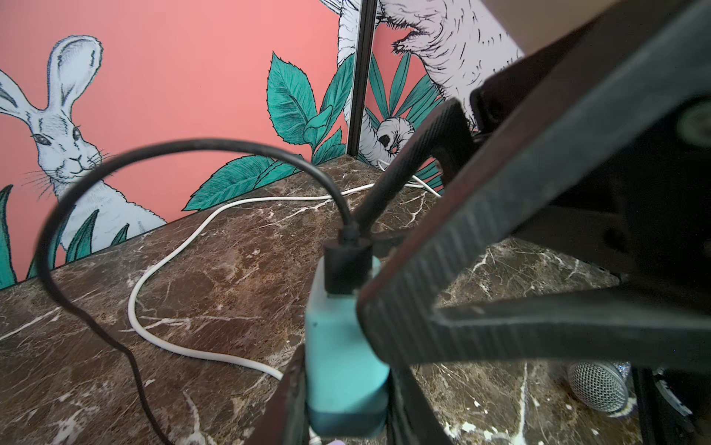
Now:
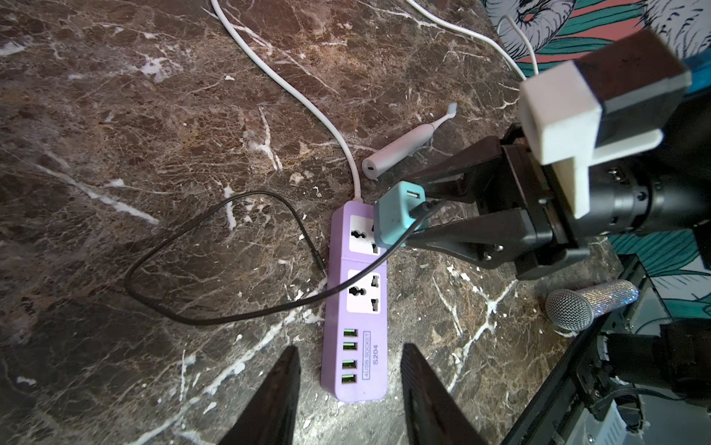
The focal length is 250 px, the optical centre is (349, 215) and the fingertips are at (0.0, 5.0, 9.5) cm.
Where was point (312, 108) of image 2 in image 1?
[230, 359]
